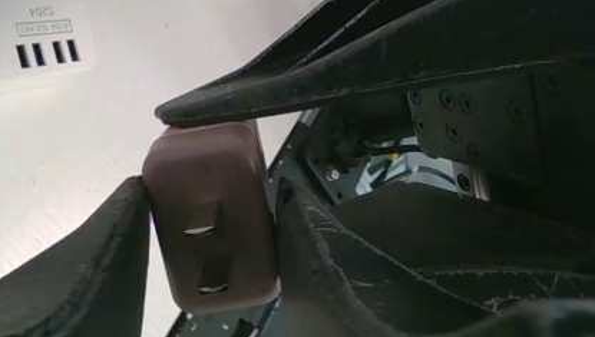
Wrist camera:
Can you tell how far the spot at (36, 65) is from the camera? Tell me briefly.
Somewhere near 30.4 cm.
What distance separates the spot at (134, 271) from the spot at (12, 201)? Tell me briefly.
About 25.2 cm, straight-line.
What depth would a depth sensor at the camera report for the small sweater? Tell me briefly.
I'd need a view that shows the small sweater, and this one doesn't.
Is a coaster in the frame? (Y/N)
N
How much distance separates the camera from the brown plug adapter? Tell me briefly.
It's about 13.8 cm away.
